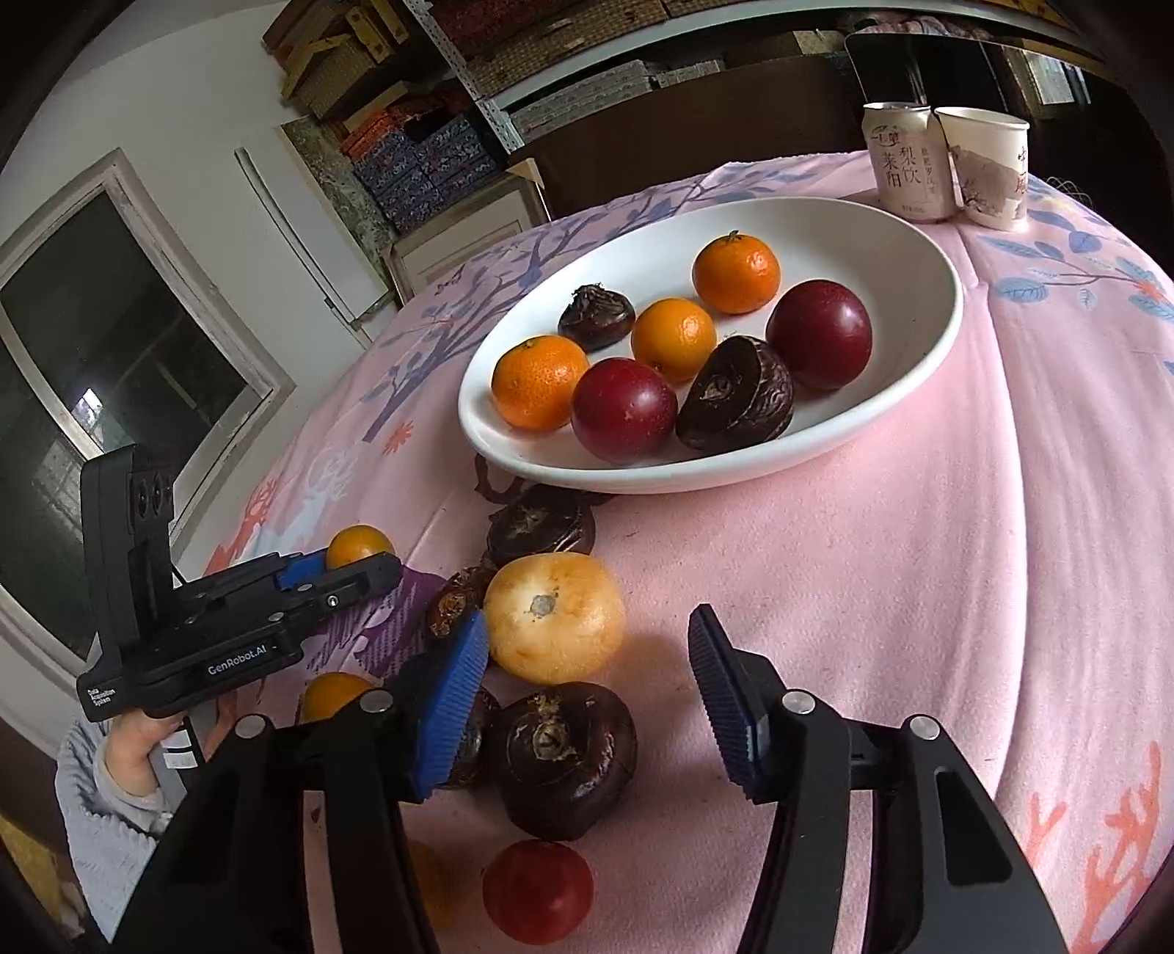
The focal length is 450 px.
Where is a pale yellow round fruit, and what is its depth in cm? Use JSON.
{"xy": [552, 607], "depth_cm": 12.4}
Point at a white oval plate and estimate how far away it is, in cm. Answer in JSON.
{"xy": [907, 282], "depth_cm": 15.6}
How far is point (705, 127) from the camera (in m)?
0.770
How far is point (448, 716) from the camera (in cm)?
8.2
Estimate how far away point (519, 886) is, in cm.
7.8
